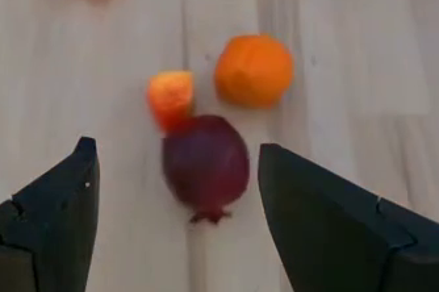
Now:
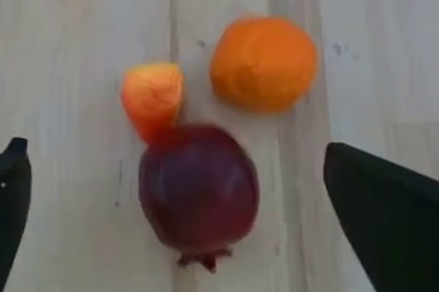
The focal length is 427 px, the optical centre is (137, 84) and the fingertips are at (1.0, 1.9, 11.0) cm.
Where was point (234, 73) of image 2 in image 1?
[232, 78]
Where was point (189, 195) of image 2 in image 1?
[198, 169]
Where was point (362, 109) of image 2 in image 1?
[333, 104]
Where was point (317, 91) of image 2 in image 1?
[298, 91]
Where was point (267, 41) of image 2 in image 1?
[256, 54]
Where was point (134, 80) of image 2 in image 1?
[156, 84]
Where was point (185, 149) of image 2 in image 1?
[195, 135]
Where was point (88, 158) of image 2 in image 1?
[121, 144]
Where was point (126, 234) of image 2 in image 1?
[151, 201]
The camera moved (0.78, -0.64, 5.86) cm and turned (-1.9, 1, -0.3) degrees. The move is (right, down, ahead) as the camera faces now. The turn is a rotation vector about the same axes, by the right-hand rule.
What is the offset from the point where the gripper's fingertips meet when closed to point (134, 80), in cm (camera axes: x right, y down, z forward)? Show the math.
In image 1: (156, 84)
Lens distortion: small
Without the rotation = (156, 84) rotated by (1.9, -1, 0.3) degrees = (149, 70)
Shift in x = 149 - 134 = 15 px
Pixels from centre = 149 - 137 = 12 px
Depth = (focal length × move right - pixels from centre × move ahead) / shift = (427 × 0.78 - 12 × 5.86) / 15 = (333.06 - 70.32) / 15 = 262.74 / 15 = 17.5 cm
Right of the camera = (x - centre x) × depth / focal length = (134 - 137) × 17.5 / 427 = -0.1 cm
Down from the camera = (y - centre y) × depth / focal length = (80 - 84) × 17.5 / 427 = -0.2 cm
From the fingertips = (right, down, depth) - fingertips = (-0.1, -0.2, 17.5) - (1.0, 1.9, 11.0) = (-1.1, -2.1, 6.5) cm
Between the fingers? no
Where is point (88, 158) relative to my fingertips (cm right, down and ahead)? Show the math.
In image 1: (121, 144)
Lens distortion: small
Without the rotation = (121, 144) rotated by (1.9, -1, 0.3) degrees = (113, 130)
Shift in y = 130 - 158 = -28 px
Pixels from centre = 130 - 84 = 46 px
Depth = (focal length × move down - pixels from centre × move ahead) / shift = (427 × (-0.64) - 46 × 5.86) / (-28) = (-273.28 - 269.56) / (-28) = -542.84 / (-28) = 19.4 cm
Right of the camera = (x - centre x) × depth / focal length = (88 - 137) × 19.4 / 427 = -2.2 cm
Down from the camera = (y - centre y) × depth / focal length = (158 - 84) × 19.4 / 427 = 3.4 cm
From the fingertips = (right, down, depth) - fingertips = (-2.2, 3.4, 19.4) - (1.0, 1.9, 11.0) = (-3.2, 1.5, 8.4) cm
Between the fingers? no
